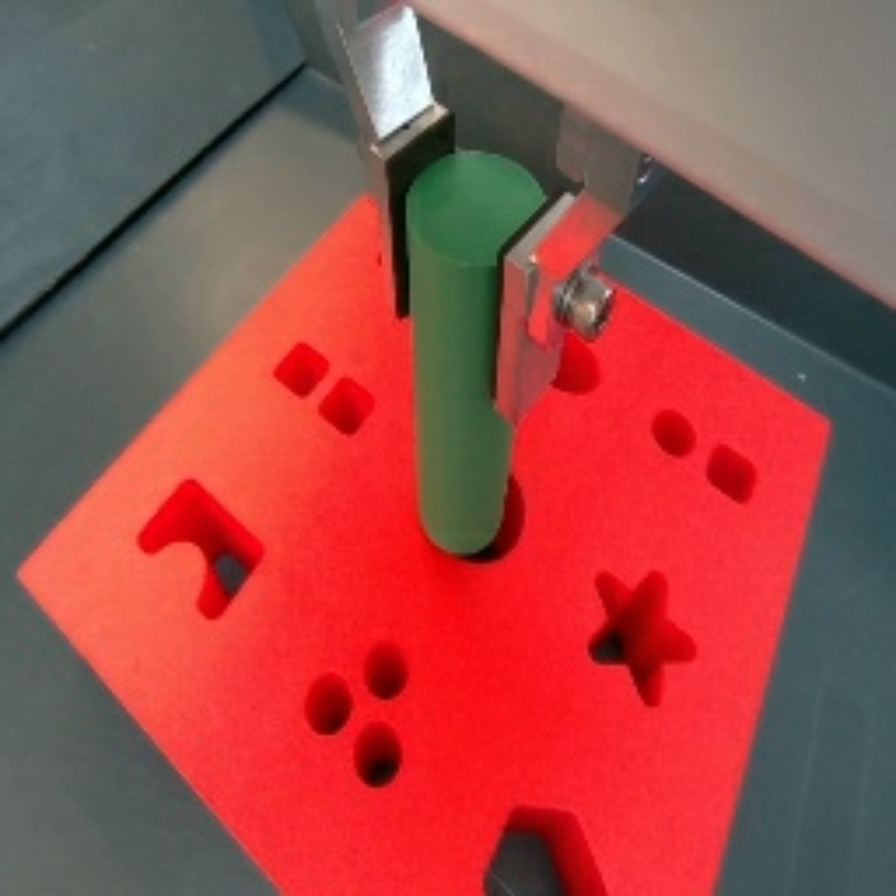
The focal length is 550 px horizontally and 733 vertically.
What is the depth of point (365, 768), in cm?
18.2
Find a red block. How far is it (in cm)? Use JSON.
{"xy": [365, 708], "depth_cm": 17.3}
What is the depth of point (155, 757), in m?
0.211
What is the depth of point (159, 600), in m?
0.184
